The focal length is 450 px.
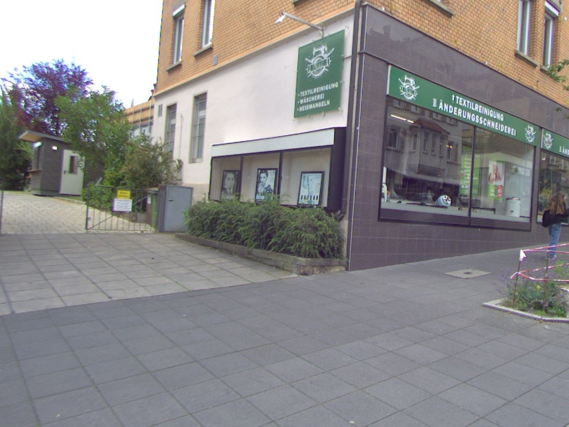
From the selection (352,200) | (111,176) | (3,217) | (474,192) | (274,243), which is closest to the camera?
(352,200)

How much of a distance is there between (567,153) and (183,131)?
1207 cm

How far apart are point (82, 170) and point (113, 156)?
25.7 feet

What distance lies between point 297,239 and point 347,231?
94 centimetres

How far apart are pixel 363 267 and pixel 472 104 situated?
188 inches

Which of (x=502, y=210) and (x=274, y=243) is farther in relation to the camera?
(x=502, y=210)

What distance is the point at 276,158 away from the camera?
33.0 feet

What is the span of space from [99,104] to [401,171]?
13.2m

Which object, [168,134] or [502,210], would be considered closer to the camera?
[502,210]

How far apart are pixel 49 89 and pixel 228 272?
25184mm

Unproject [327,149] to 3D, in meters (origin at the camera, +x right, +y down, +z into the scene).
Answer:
(0.84, -1.19, 8.58)

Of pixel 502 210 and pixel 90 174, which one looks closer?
pixel 502 210

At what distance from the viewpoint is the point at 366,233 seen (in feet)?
26.8

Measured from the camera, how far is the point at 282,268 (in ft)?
25.7

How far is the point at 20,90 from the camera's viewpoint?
28801 millimetres

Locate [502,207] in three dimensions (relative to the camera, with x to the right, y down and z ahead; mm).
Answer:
(6460, -161, 12695)

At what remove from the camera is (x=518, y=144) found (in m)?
12.4

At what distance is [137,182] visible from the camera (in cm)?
1427

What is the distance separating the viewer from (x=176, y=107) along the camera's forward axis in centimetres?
1528

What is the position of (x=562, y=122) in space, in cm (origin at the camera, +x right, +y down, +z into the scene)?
(842, -264, 1277)

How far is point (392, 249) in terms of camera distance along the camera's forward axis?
860cm

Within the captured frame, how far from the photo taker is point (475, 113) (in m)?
9.98

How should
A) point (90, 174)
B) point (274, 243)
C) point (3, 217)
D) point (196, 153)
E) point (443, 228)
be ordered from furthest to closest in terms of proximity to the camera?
point (90, 174), point (196, 153), point (3, 217), point (443, 228), point (274, 243)
